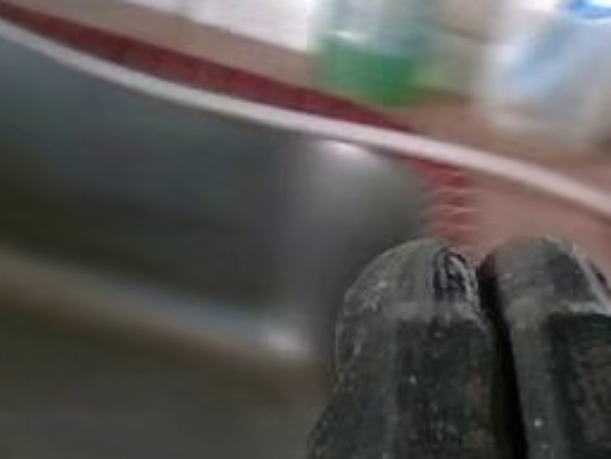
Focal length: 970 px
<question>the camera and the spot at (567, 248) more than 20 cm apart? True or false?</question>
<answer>false</answer>
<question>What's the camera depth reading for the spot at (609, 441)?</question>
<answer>6.3 cm</answer>
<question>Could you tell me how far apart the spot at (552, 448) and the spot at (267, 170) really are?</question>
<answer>44.5 cm</answer>
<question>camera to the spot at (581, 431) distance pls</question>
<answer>6.4 cm</answer>
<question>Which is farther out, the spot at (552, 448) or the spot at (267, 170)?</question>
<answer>the spot at (267, 170)</answer>
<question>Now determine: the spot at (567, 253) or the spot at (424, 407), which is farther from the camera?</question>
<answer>the spot at (567, 253)</answer>
